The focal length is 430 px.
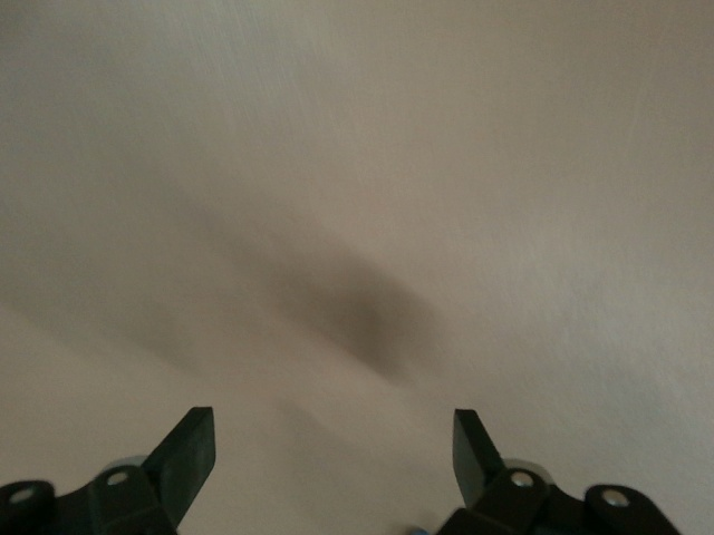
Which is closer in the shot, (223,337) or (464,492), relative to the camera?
(464,492)

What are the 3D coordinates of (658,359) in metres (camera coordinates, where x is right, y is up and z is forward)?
(0.127, -0.037, 0.182)

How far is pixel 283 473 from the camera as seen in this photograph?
19.9cm

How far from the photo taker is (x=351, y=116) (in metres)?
0.168

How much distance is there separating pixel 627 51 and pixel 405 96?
3.31 inches

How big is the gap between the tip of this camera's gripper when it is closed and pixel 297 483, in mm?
54

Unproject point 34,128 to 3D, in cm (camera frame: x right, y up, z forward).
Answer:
(-13.2, 5.8, 17.4)

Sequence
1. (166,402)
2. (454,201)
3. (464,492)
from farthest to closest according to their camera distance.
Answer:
1. (166,402)
2. (454,201)
3. (464,492)

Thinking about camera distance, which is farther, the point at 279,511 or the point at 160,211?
the point at 279,511

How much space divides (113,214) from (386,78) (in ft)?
0.409

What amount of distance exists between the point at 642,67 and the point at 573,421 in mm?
146

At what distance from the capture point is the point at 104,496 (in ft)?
0.323

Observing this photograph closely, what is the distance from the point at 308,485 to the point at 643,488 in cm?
15.2

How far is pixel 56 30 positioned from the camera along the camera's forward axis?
0.546 feet

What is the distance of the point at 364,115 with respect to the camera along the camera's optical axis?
16.8 centimetres

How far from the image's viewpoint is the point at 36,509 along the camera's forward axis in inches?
3.74

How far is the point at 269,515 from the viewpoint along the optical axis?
0.669 feet

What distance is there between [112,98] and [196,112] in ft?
0.113

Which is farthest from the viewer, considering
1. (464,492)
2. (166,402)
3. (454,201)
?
(166,402)

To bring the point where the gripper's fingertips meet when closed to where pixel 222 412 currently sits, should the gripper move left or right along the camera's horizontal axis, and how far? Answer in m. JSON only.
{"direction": "left", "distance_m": 0.052}

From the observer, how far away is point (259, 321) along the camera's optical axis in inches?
7.31

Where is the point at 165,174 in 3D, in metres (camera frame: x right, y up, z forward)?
(-0.079, 0.040, 0.175)

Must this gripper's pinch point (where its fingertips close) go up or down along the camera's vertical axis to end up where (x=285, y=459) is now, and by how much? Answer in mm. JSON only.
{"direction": "down", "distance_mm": 24}

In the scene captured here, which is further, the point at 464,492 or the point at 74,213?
the point at 74,213

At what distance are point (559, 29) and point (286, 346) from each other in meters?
0.165

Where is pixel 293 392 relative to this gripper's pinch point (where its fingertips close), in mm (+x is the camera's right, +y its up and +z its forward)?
(-19, 9, 27)

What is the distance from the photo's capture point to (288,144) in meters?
0.171
